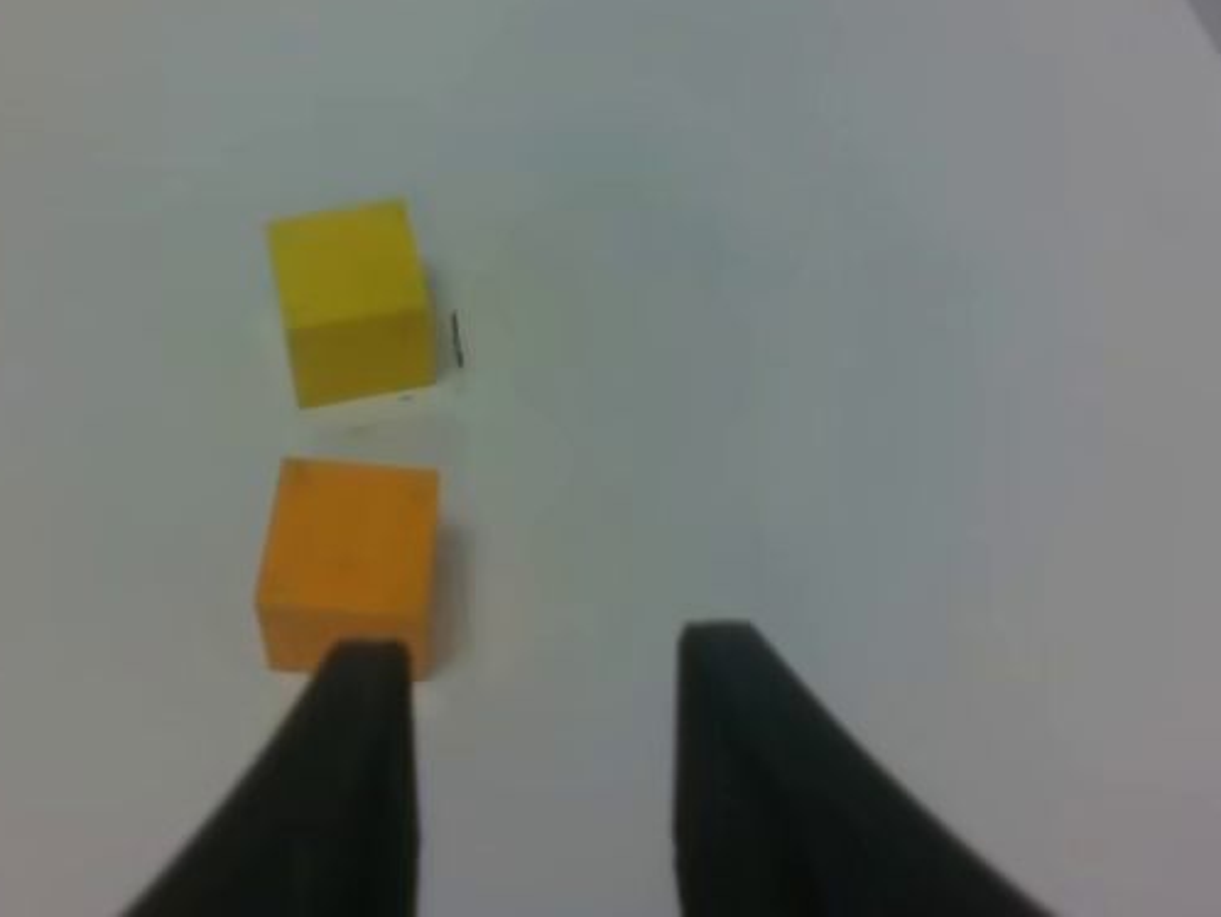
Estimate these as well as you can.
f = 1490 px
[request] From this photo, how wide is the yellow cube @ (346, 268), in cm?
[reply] 4.0 cm.
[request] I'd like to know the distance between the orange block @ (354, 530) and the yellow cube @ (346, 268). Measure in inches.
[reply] 3.2 in.
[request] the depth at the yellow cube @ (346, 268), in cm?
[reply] 41.6 cm.
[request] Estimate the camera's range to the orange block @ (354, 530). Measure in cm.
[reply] 36.8 cm.
